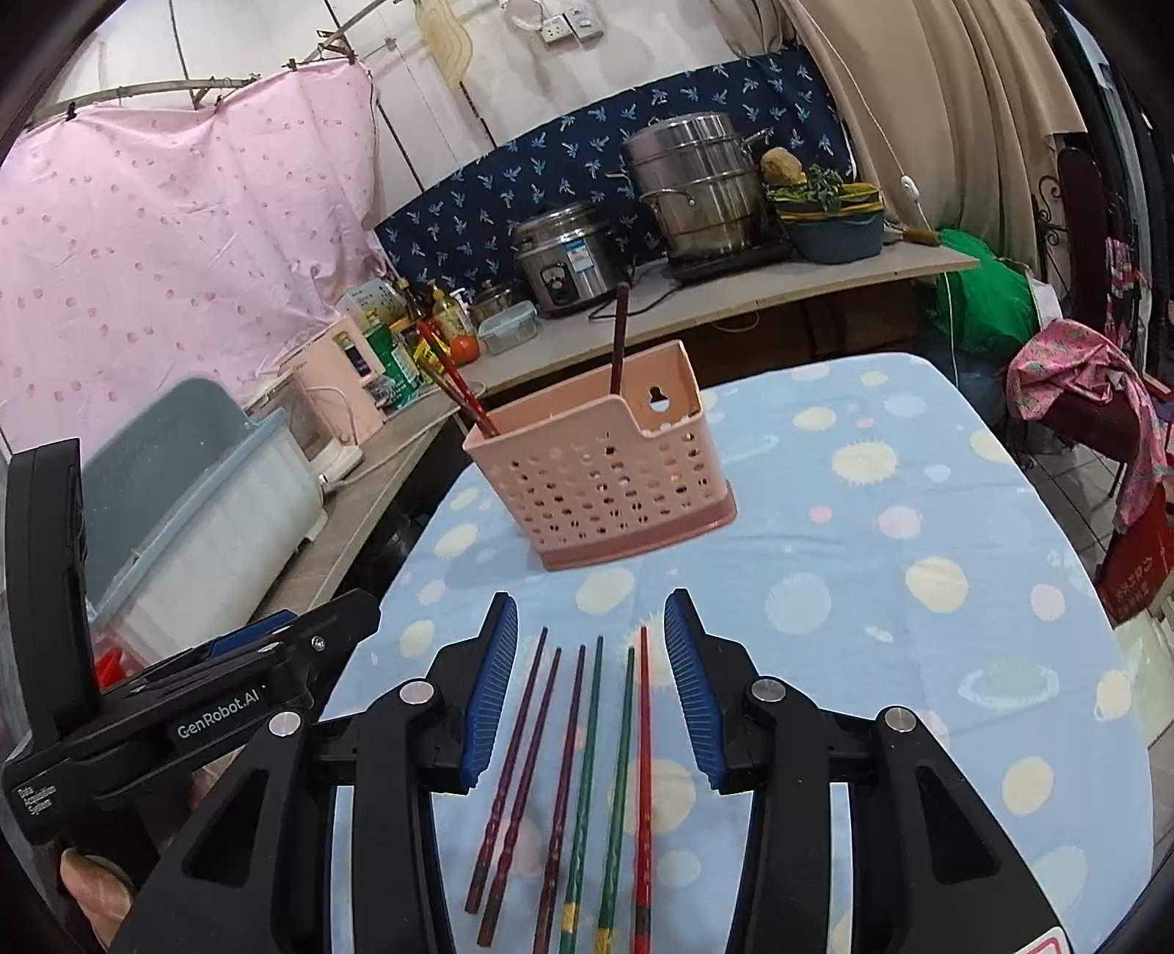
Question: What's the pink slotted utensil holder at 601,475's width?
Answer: Approximately 17.9 cm.

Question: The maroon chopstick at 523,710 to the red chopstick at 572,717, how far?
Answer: Approximately 4.3 cm.

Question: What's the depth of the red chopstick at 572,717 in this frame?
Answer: Approximately 28.9 cm.

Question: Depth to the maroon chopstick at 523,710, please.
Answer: Approximately 30.9 cm.

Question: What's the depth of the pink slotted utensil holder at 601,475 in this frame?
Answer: Approximately 35.1 cm.

